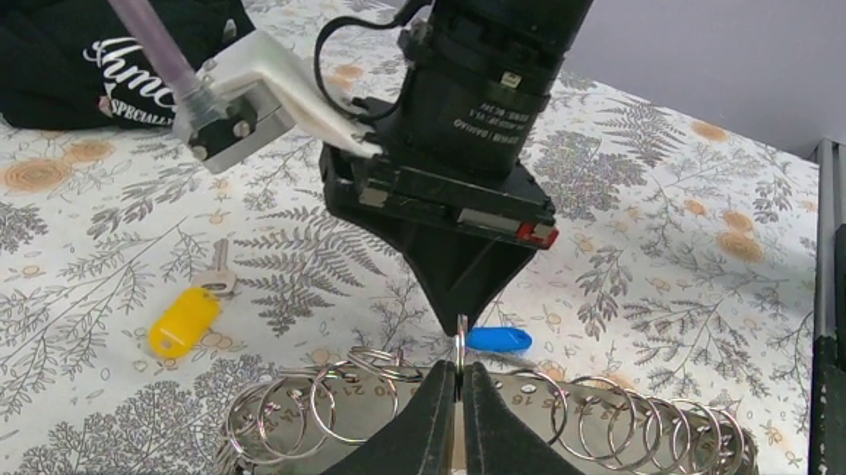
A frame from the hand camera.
Operator: Estimate the yellow-tagged key's real width, not how big it looks in the image.
Robot: 0.022 m wide.
Operator: Please tell me how long the yellow-tagged key is.
Robot: I'd put the yellow-tagged key at 0.045 m.
